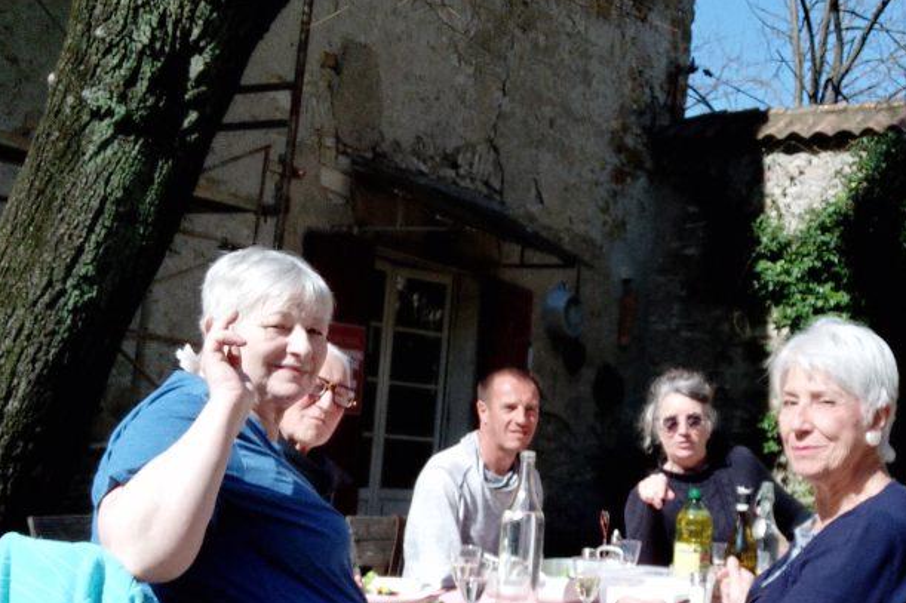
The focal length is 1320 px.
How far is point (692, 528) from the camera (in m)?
3.662
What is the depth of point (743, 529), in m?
3.959
